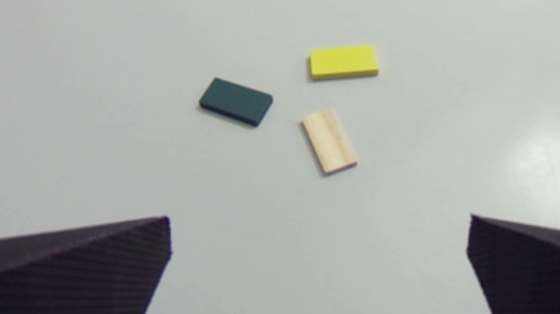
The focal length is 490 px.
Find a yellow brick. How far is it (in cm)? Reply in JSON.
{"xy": [343, 62], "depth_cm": 30.6}
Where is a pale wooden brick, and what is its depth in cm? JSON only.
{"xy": [329, 140], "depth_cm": 27.4}
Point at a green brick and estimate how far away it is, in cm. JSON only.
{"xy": [237, 103], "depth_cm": 29.3}
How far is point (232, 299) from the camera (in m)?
0.226
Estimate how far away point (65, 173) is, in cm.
27.6
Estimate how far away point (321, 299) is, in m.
0.224
